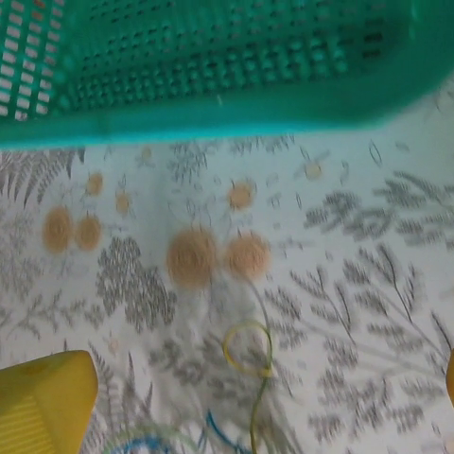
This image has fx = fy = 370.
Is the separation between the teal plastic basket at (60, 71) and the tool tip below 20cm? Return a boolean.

False

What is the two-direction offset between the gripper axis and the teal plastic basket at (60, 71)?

Left: 18.0cm and up: 6.0cm

